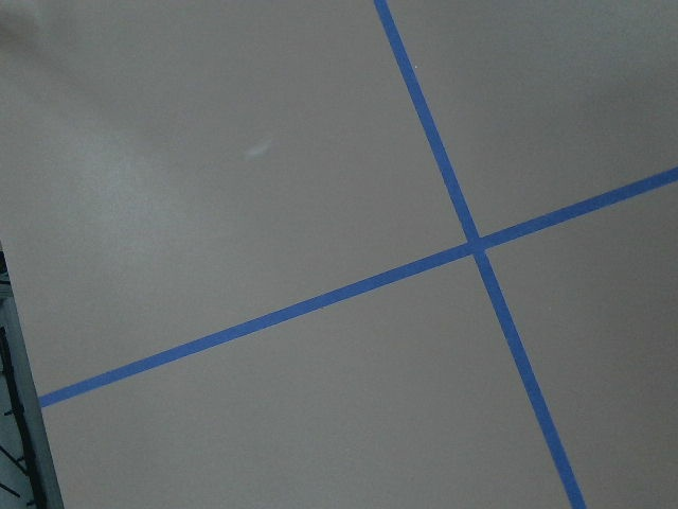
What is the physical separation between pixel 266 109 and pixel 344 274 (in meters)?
0.161

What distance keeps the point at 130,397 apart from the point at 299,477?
0.159m

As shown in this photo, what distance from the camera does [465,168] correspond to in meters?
0.401

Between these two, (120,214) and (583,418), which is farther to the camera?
(120,214)

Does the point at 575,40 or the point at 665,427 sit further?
the point at 575,40

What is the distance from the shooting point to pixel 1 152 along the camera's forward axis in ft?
1.542

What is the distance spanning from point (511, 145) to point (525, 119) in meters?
0.025

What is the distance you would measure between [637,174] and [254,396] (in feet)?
1.153

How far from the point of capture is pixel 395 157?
411 mm

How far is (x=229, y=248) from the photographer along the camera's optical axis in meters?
0.424

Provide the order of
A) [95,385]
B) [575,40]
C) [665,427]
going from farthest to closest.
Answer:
1. [95,385]
2. [575,40]
3. [665,427]

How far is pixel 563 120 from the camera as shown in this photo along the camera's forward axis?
0.394 metres

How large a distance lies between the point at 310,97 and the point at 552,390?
0.310 m

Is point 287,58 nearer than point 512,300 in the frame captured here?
No

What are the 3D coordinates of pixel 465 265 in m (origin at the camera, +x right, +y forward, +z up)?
(0.101, 0.393, -0.007)

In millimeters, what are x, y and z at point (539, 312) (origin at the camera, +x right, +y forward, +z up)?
(155, 381, -43)

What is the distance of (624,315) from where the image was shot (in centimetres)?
37.2

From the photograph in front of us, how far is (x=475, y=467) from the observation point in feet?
1.233

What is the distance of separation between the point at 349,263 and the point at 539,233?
0.153 m

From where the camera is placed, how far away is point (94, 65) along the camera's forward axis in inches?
18.29

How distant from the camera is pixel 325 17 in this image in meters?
0.434

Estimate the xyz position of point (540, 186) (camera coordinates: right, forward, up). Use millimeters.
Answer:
(160, 391, 56)

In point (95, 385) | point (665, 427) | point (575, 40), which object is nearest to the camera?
point (665, 427)
